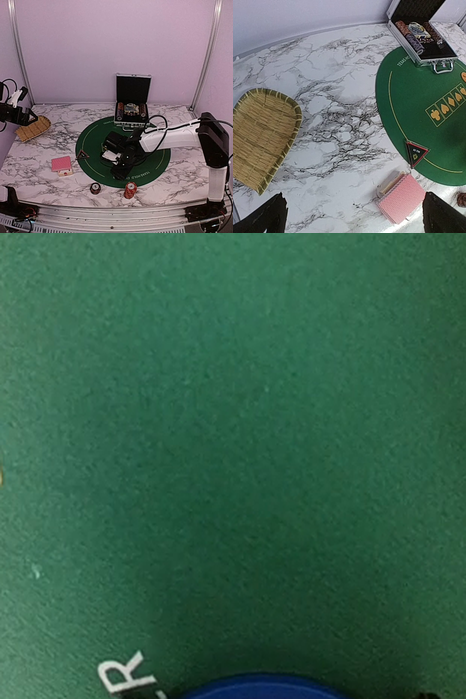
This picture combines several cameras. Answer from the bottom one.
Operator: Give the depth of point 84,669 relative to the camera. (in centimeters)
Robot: about 9.3 centimeters
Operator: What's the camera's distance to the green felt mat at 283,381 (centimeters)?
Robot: about 7.9 centimeters
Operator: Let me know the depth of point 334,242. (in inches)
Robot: about 2.9 inches
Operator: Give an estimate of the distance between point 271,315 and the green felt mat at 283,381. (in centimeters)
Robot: about 1.0 centimeters
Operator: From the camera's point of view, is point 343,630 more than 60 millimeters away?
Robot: yes
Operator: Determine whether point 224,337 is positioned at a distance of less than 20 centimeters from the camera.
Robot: yes
